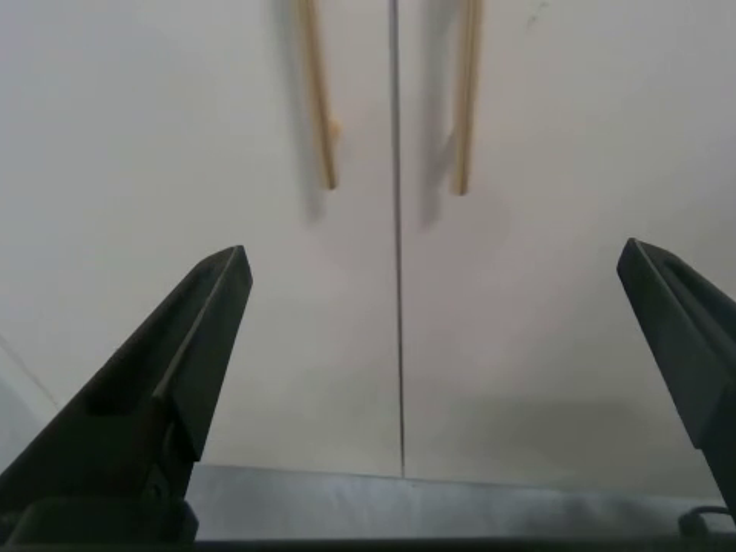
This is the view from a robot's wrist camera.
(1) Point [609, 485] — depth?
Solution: Approx. 0.626 meters
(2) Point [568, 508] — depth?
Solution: Approx. 0.746 meters
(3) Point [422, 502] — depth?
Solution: Approx. 0.773 meters
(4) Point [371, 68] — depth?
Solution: Approx. 0.284 meters
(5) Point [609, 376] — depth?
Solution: Approx. 0.462 meters
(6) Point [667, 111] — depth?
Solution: Approx. 0.281 meters
